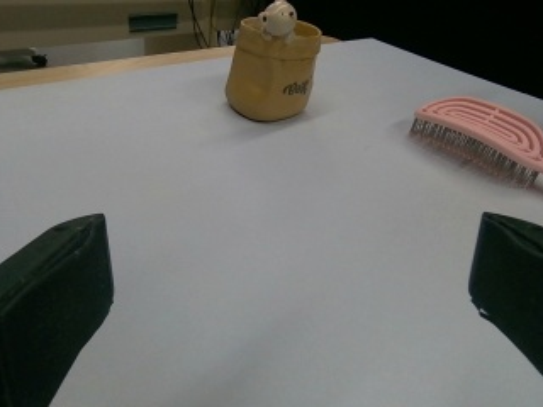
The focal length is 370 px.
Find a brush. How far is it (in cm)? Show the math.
Location: (467, 126)
Opposite edges: (503, 178), (530, 122)
Size in pixels = sqrt((530 - 503)^2 + (178 - 122)^2) = 62 px
Physical size: about 5.7 cm
Distance from the camera = focal length * physical size / size in pixels = 370 * 5.7 / 62 = 34.0 cm
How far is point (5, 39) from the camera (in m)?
1.185
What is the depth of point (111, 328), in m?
0.168
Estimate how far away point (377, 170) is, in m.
0.306
